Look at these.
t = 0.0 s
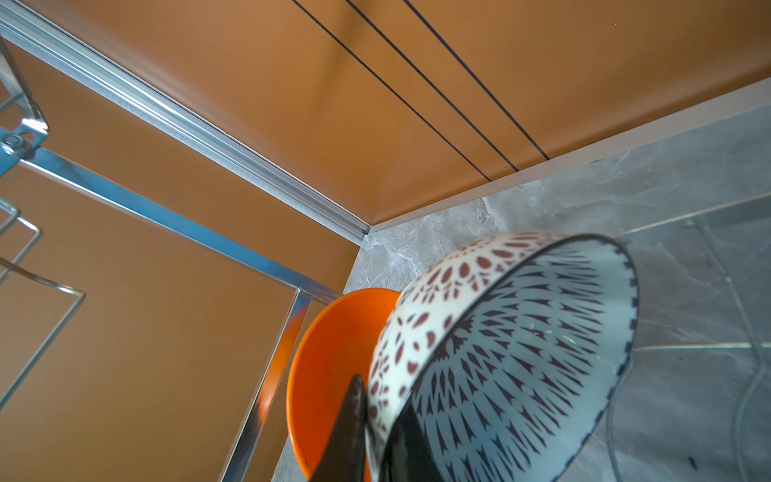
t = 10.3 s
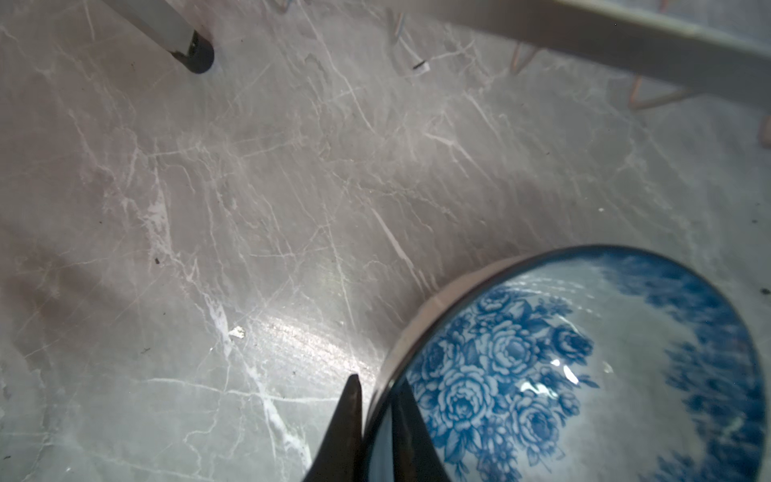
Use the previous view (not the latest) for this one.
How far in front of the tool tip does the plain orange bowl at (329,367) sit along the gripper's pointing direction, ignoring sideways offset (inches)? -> 2.1 inches
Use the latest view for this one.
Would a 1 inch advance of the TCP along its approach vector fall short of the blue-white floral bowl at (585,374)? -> no
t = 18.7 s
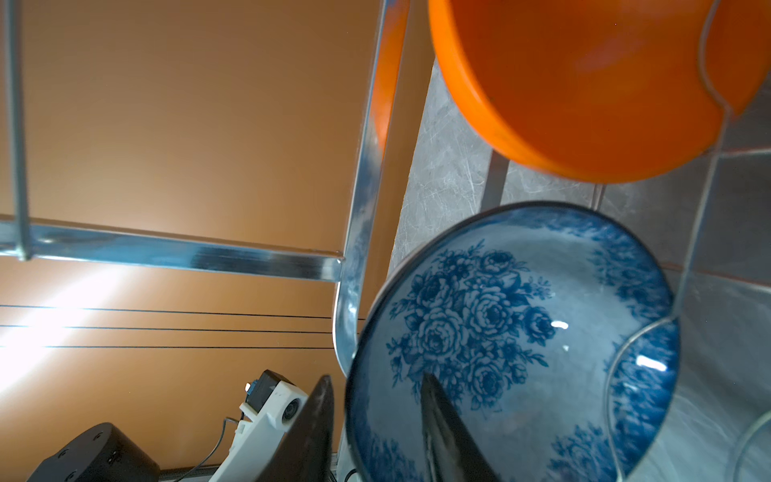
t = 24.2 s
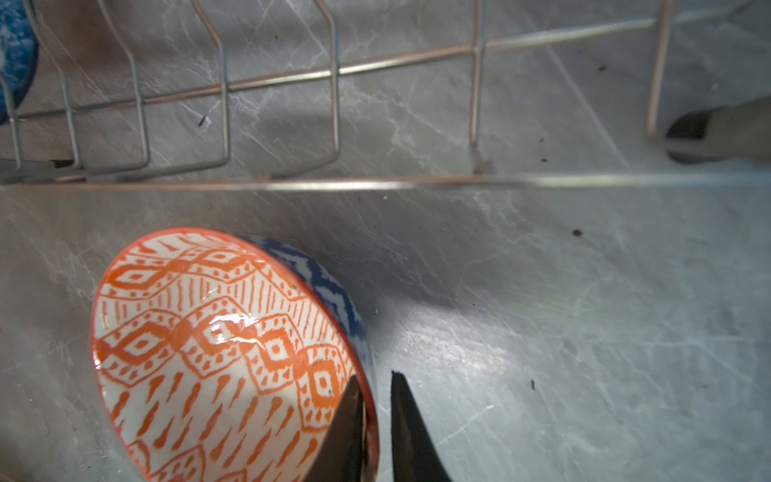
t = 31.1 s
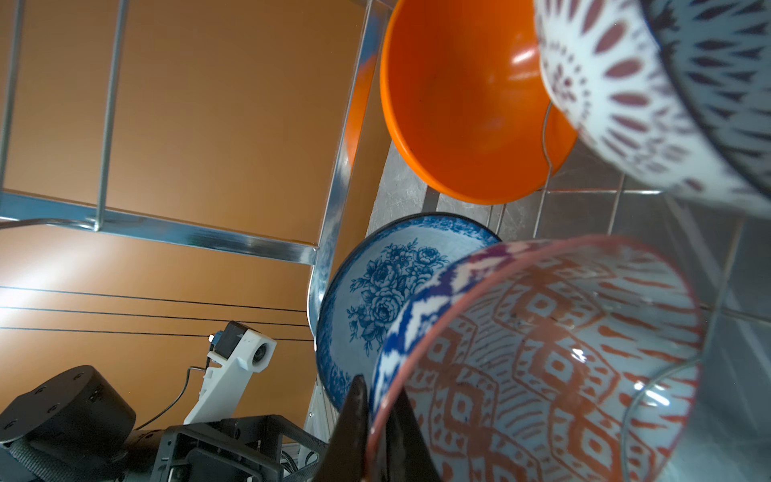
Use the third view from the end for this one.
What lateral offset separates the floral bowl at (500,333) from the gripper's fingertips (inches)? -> right: 2.5 inches
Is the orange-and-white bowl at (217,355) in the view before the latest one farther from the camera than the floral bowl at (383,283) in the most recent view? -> no
